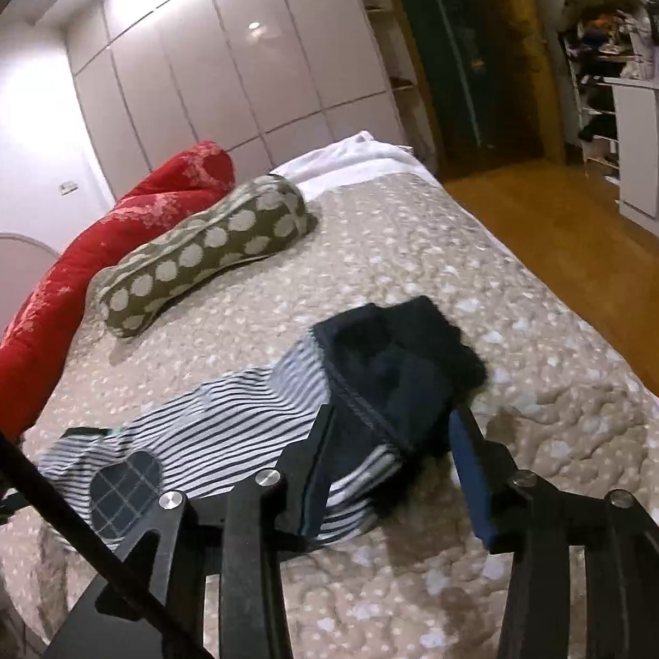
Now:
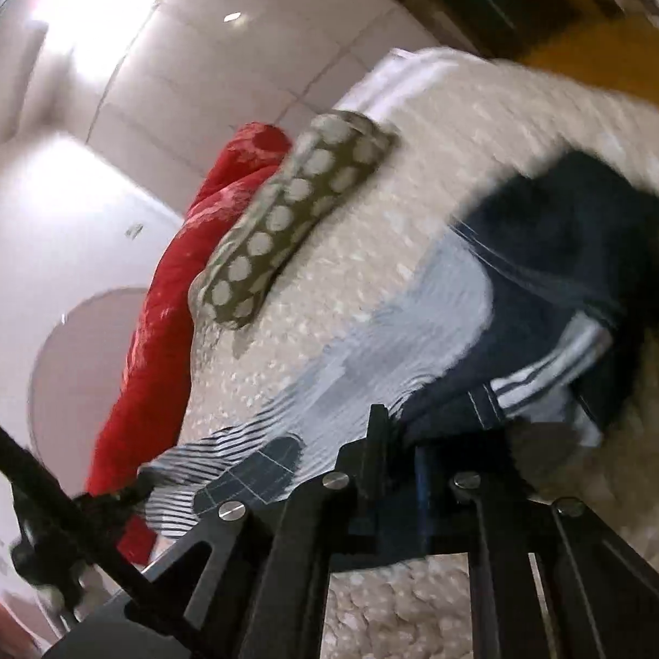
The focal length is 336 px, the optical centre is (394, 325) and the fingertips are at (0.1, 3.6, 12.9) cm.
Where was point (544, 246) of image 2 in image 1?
[371, 380]
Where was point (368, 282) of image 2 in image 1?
[240, 348]
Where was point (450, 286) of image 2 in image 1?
[301, 380]
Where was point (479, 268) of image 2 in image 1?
[324, 376]
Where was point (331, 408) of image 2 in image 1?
[188, 444]
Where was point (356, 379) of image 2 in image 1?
[212, 427]
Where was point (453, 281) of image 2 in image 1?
[303, 378]
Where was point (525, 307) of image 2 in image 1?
[349, 420]
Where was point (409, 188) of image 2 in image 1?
[302, 278]
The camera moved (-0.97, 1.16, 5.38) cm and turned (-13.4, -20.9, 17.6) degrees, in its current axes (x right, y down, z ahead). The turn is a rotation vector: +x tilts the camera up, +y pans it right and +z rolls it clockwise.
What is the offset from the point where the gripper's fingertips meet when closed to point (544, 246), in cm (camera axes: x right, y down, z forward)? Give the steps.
In image 1: (371, 380)
Lens distortion: too large to triangulate
Estimated depth ≈ 12.8 cm
Right of the camera ≈ 6.3 cm
Down from the camera ≈ -3.3 cm
From the fingertips = (right, down, depth) - fingertips = (6.3, -3.3, 12.8) - (0.1, 3.6, 12.9) = (6.2, -6.9, -0.1) cm
Between the fingers? no
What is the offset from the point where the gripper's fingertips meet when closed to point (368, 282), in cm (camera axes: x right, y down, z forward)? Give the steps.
In image 1: (240, 348)
Lens distortion: too large to triangulate
Estimated depth ≈ 29.8 cm
Right of the camera = (x - centre x) * depth / focal length = (368 - 394) * 29.8 / 336 = -2.3 cm
Down from the camera = (y - centre y) * depth / focal length = (282 - 325) * 29.8 / 336 = -3.8 cm
From the fingertips = (right, down, depth) - fingertips = (-2.3, -3.8, 29.8) - (0.1, 3.6, 12.9) = (-2.4, -7.4, 16.9) cm
Between the fingers? no
